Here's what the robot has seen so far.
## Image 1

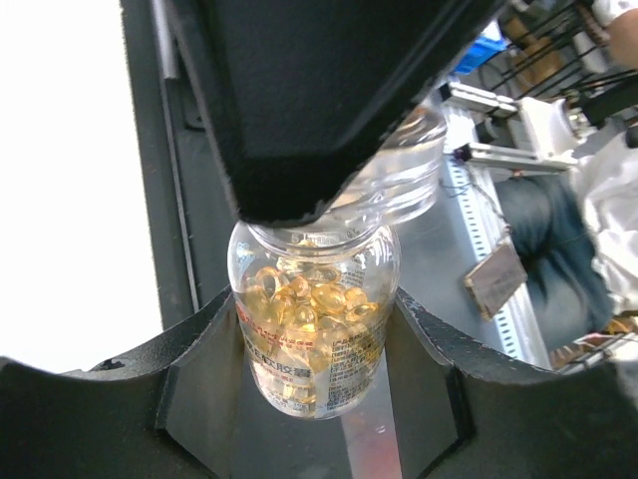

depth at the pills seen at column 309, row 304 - 0.103 metres
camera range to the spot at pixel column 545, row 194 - 0.885 metres
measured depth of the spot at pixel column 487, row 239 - 0.680 metres
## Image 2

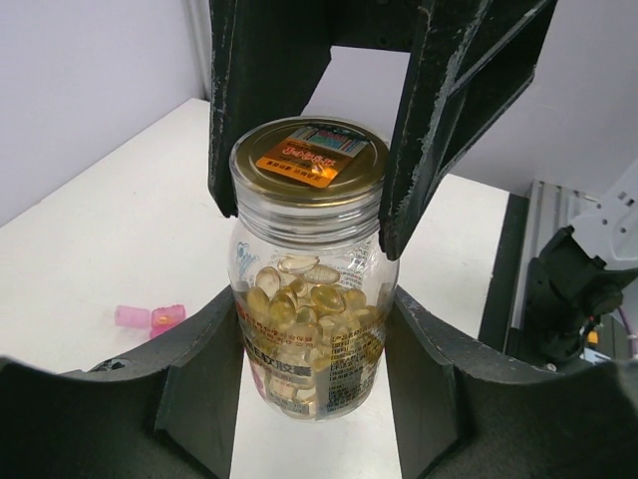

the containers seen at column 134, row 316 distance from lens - 0.490 metres
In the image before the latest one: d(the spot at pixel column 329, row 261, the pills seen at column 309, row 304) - 0.013 metres
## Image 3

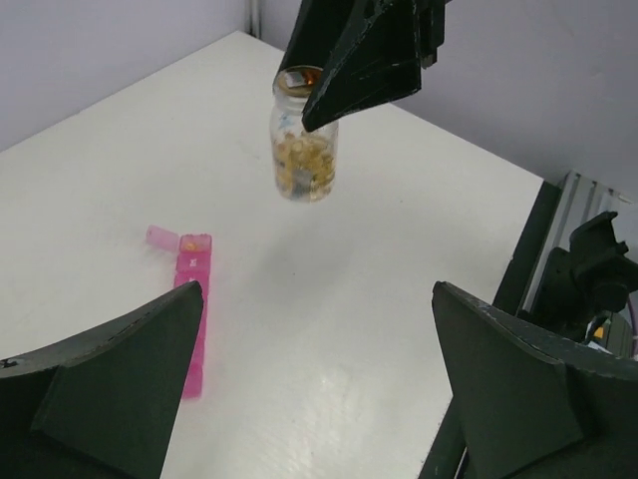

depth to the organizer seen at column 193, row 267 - 0.469 metres
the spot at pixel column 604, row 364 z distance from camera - 0.072 metres
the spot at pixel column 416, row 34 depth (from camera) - 0.229 metres
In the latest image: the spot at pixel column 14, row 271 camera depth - 0.460 metres
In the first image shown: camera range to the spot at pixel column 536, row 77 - 2.555 metres
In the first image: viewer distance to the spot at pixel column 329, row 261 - 0.100 metres
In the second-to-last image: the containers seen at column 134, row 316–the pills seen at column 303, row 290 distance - 0.462 metres
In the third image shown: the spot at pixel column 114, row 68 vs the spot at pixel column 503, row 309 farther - The spot at pixel column 114, row 68
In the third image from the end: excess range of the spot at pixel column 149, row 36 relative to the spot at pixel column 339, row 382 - 0.296 metres
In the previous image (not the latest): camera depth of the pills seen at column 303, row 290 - 0.098 metres
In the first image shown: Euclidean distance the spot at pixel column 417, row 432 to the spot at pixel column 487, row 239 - 0.647 metres
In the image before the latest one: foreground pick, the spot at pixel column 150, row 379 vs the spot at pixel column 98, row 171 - The spot at pixel column 150, row 379
